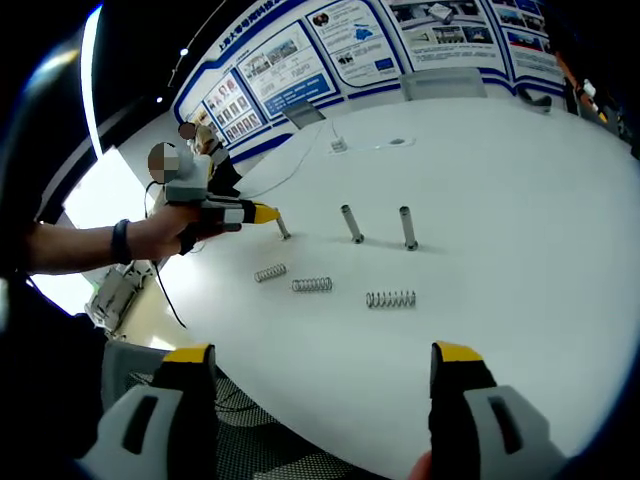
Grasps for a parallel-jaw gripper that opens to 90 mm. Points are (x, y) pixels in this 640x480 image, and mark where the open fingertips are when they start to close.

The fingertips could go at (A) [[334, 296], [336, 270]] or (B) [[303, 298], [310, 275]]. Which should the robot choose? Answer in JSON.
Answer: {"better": "B", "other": "slips"}

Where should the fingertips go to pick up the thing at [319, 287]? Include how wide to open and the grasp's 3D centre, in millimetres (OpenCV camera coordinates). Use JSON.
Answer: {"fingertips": [[309, 298], [314, 274]], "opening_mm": 35, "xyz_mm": [-15, 48, 263]}

